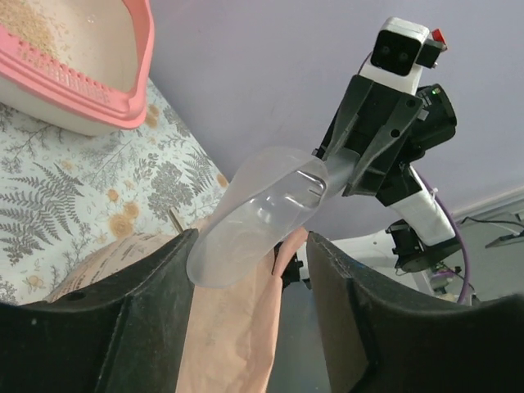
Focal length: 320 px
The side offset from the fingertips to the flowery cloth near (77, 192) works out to 260 mm to the left.
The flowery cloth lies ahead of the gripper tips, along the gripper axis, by 222 mm.
